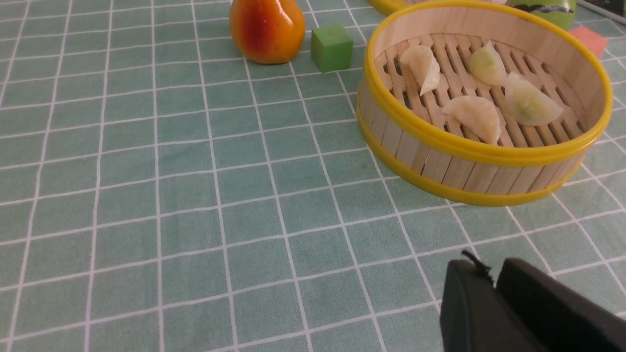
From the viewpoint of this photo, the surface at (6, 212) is 35.2 cm away.
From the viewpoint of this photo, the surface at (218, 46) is 50.5 cm away.
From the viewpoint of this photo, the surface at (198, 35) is 51.6 cm away.
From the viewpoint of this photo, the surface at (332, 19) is 55.1 cm away.
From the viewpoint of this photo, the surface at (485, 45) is 44.0 cm away.
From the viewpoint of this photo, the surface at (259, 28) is 43.7 cm away.
